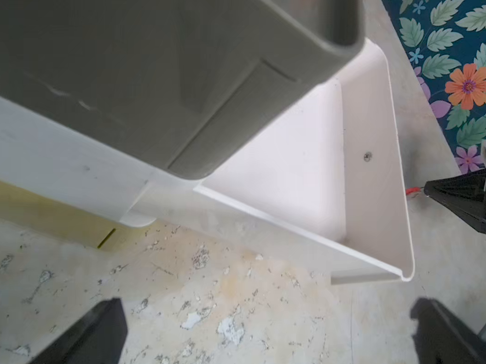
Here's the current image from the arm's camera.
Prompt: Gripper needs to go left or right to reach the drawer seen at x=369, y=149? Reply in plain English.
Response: To reach the drawer seen at x=369, y=149, the hand has to go right.

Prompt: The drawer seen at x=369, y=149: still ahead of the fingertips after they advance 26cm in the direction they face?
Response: No

